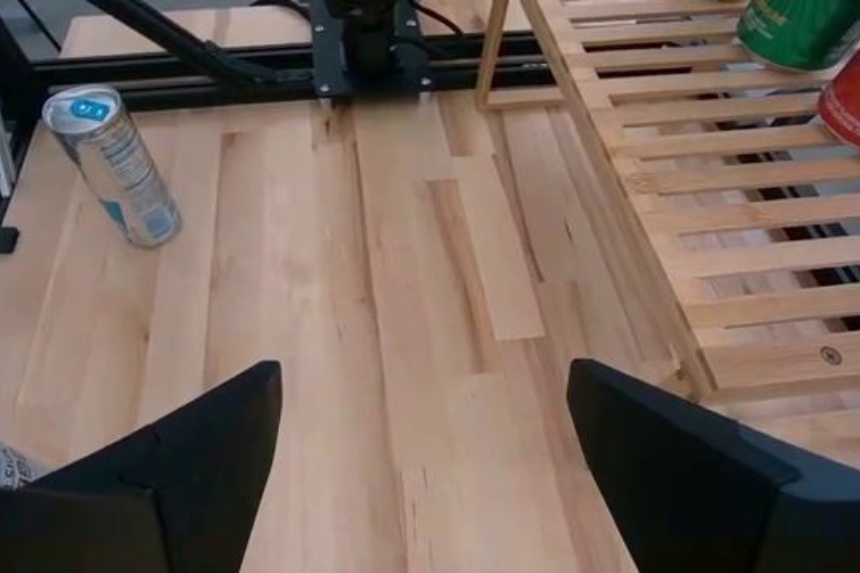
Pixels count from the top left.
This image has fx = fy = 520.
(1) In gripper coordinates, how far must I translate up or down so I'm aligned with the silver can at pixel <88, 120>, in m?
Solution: up 0.041 m
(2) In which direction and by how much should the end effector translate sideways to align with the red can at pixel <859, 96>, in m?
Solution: right 0.246 m
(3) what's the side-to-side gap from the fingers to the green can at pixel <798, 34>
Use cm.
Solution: right 23.5 cm
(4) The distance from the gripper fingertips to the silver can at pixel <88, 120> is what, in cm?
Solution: 34.6 cm
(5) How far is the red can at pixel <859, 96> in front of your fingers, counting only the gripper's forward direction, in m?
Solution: 0.199 m
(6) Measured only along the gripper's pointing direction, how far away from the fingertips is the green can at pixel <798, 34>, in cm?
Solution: 23.9 cm
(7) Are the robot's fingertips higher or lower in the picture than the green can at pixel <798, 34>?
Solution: lower
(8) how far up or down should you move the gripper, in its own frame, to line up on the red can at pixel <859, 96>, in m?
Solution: up 0.056 m
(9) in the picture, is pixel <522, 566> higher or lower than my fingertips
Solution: lower
